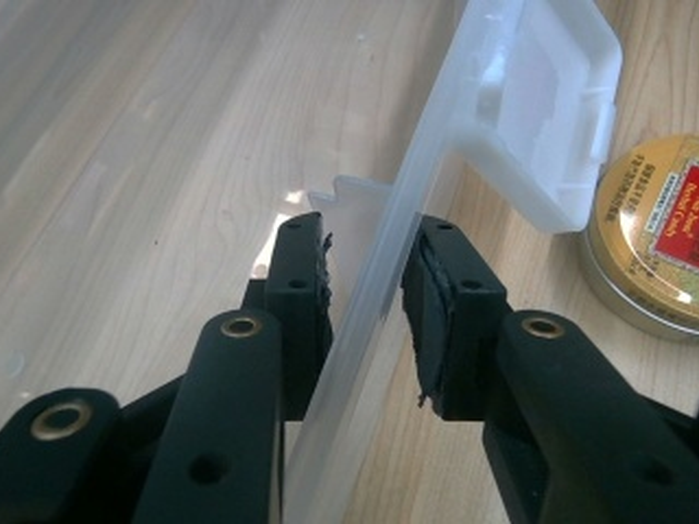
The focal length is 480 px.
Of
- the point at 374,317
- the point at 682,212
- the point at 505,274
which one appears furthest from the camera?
the point at 505,274

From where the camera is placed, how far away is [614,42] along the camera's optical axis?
148 millimetres

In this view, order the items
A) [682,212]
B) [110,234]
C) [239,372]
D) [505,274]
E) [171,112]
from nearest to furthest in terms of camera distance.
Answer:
[239,372] < [682,212] < [505,274] < [110,234] < [171,112]

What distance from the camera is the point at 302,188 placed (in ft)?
0.682

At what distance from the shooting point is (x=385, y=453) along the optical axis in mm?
160

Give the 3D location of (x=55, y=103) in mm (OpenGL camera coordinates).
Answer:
(-161, 87, -252)

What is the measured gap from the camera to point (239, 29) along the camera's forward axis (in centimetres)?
25.6

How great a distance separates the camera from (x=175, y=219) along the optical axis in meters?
0.210

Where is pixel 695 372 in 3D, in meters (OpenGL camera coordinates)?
(0.113, -0.036, -0.158)

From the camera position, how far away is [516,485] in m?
0.068

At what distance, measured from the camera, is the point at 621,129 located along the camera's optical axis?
7.83 inches

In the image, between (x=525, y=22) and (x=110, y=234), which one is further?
(x=110, y=234)

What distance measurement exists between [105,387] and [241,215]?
0.088 metres

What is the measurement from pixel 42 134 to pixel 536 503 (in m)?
0.279

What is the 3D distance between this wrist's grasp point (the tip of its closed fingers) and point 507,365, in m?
0.046

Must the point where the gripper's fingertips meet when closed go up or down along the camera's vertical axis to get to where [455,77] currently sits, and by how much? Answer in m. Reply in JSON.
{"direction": "up", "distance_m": 0.042}

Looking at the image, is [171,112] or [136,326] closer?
[136,326]

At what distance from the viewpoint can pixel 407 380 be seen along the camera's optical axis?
0.169 metres

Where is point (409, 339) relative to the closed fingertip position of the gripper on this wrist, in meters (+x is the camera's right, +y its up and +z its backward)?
(0.016, -0.026, -0.063)

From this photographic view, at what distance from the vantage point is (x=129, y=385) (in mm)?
181

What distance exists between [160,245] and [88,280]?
0.035 meters

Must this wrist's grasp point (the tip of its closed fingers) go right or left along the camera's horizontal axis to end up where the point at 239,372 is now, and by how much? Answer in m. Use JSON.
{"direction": "left", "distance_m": 0.021}

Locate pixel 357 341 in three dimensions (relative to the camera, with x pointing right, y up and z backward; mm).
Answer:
(1, -15, -87)

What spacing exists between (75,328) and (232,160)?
10.0cm

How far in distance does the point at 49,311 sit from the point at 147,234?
5.3 centimetres

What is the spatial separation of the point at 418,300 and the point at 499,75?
0.054 meters
